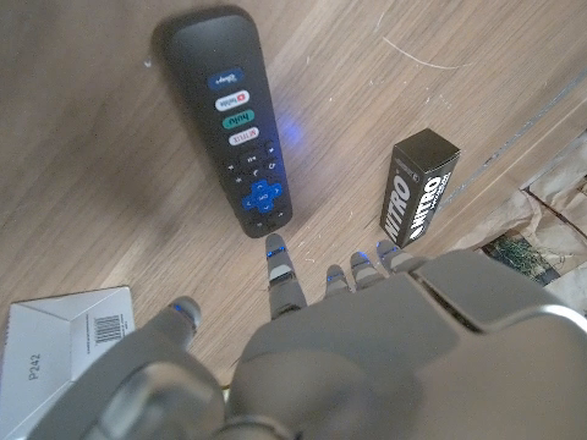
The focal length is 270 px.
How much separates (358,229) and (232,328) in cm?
19.5

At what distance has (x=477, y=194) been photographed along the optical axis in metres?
0.46

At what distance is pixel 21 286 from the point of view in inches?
7.20

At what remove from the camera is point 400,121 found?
232mm

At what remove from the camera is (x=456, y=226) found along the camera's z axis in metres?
0.52

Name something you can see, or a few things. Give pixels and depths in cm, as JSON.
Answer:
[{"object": "dark TV remote", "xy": [232, 116], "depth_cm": 14.2}]

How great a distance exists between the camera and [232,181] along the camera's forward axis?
0.556ft

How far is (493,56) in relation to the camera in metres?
0.23

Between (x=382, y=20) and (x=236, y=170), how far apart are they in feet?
0.40

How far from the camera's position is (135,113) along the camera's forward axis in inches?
5.66

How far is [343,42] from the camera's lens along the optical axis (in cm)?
16.2

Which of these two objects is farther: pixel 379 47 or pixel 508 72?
pixel 508 72

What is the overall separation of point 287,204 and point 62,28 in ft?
0.45

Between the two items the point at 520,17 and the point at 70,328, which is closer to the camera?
the point at 70,328

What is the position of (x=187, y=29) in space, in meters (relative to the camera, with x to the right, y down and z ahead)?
(-0.041, -0.069, 0.115)

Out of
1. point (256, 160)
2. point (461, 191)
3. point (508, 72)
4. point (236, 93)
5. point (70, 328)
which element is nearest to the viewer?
point (236, 93)

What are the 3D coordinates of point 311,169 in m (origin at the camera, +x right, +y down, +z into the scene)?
(0.016, -0.038, 0.223)

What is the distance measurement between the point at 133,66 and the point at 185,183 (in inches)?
2.60
